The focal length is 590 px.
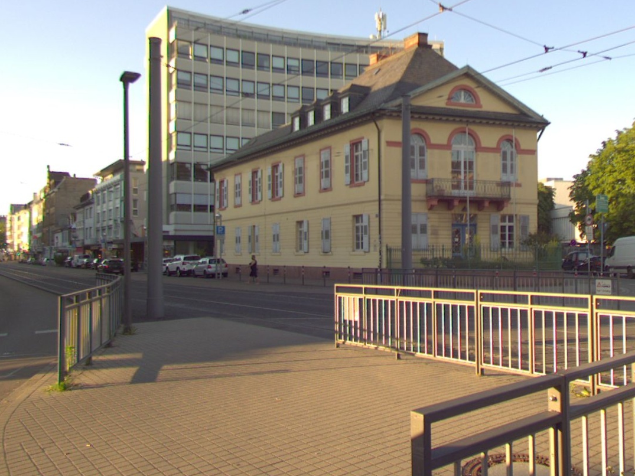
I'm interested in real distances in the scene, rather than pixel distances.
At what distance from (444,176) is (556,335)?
890 inches

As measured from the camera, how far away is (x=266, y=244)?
43580 millimetres

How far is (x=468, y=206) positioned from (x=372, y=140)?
667 cm

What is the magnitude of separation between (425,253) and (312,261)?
8800mm

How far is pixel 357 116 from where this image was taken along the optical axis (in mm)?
32390

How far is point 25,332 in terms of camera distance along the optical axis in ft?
44.5

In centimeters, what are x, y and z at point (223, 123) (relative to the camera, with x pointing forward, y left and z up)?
(6690, 1017, 1227)

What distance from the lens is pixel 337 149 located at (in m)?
35.0

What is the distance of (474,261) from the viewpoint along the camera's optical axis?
26.3 m

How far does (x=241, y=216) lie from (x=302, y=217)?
10.2 metres

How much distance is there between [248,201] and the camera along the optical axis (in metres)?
46.6

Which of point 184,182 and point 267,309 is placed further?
point 184,182

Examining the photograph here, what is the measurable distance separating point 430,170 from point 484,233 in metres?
4.67

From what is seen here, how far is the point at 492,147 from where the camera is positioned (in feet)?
106

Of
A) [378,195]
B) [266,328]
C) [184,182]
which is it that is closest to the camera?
[266,328]

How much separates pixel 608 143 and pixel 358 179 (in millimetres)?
50032

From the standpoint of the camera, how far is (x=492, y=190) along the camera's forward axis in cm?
3213

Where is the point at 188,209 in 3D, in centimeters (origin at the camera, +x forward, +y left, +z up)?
(6532, 1357, 299)

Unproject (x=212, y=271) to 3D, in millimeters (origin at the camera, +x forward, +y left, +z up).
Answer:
(43269, 7315, -2297)

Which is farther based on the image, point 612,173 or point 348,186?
point 612,173

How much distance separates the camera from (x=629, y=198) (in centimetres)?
6698

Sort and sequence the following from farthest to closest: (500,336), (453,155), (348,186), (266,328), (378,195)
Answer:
1. (453,155)
2. (348,186)
3. (378,195)
4. (266,328)
5. (500,336)

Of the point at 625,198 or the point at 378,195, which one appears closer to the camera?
the point at 378,195
